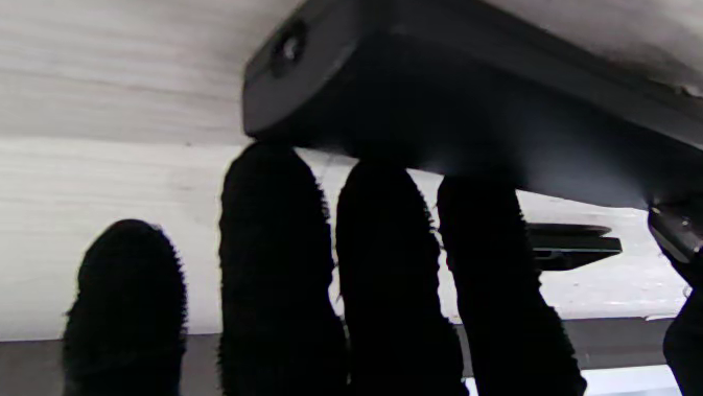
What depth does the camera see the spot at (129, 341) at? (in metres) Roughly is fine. 0.10 metres
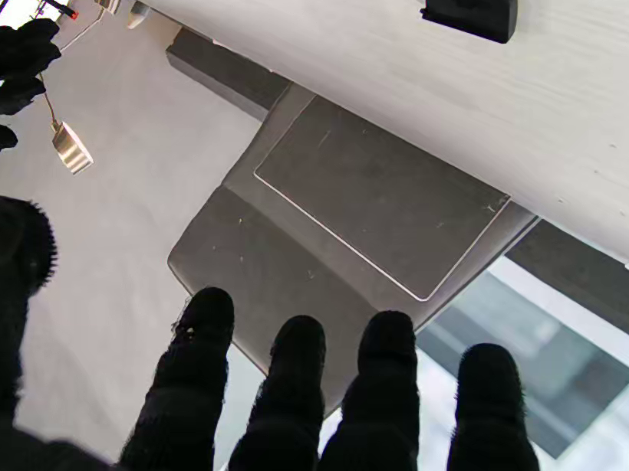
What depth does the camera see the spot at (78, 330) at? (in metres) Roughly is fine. 0.74 metres
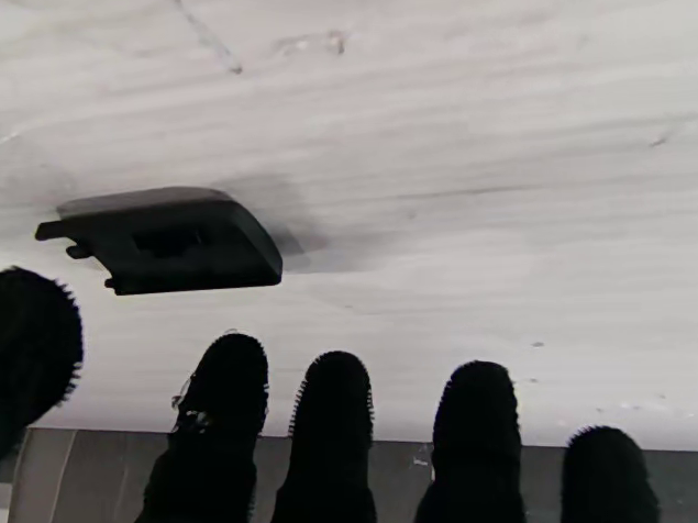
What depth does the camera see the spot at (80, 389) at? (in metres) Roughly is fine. 0.31 metres
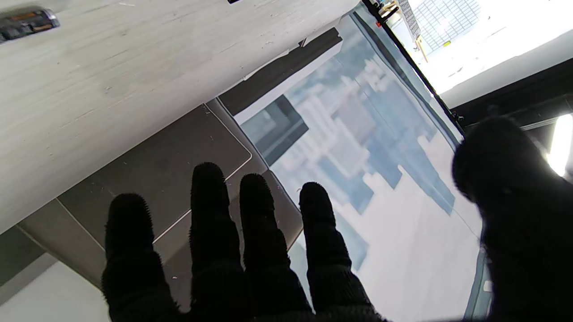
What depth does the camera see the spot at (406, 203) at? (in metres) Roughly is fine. 0.81 metres
